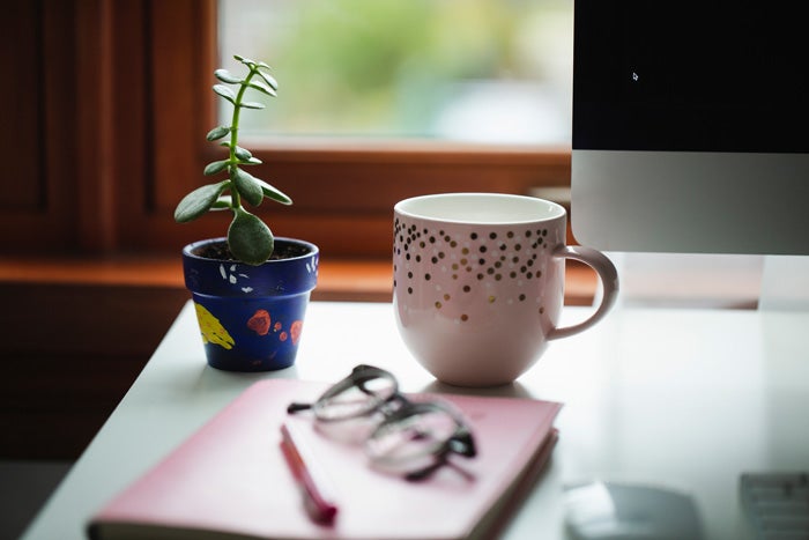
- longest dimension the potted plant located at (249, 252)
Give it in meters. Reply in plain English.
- Best guess, 0.182m.
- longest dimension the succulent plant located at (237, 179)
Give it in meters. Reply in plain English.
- Best guess, 0.114m.
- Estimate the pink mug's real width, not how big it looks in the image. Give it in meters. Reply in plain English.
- 0.124m, roughly.
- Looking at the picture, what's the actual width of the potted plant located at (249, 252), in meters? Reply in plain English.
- 0.076m
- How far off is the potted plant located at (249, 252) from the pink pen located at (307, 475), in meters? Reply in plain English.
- ~0.191m
